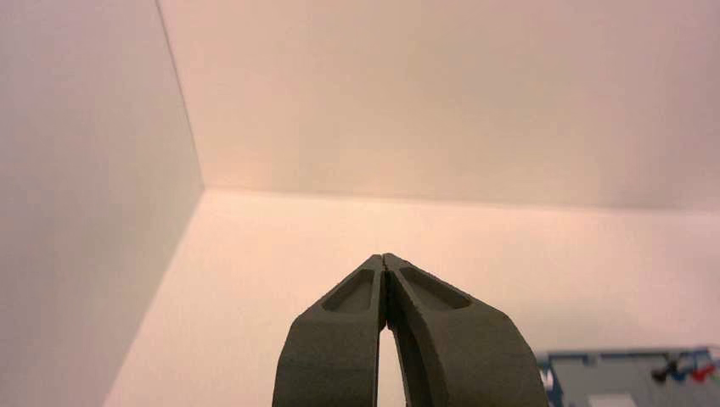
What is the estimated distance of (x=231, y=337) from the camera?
19.14 inches

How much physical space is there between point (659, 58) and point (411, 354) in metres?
0.636

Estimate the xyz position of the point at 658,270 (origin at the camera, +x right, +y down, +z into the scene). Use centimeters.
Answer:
(50.2, 10.7, 61.1)

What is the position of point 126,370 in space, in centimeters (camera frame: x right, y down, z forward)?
(-28.6, 20.3, 44.8)

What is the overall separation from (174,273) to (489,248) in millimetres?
503

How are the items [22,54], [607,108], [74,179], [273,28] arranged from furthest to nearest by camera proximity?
[607,108] > [273,28] > [74,179] > [22,54]

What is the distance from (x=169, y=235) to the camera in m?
0.553

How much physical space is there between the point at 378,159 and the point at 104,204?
39.8cm

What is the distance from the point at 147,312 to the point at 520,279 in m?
0.553

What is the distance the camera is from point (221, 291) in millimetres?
533

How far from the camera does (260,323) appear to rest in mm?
502

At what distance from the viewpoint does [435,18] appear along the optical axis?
18.84 inches

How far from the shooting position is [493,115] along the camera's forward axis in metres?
0.578

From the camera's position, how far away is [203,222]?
0.620 meters

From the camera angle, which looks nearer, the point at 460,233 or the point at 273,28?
the point at 273,28

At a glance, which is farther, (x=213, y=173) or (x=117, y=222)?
(x=213, y=173)

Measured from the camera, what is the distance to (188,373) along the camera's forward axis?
45.1 cm

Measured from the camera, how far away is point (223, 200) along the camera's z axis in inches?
25.92

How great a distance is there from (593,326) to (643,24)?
16.68 inches

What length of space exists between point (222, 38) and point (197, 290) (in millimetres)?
355

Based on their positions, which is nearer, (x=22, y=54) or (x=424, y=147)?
(x=22, y=54)

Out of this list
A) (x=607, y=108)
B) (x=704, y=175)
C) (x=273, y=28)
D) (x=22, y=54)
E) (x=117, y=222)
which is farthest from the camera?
(x=704, y=175)

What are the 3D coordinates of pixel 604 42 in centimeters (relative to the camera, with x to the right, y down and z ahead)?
(34.0, -22.7, 50.3)
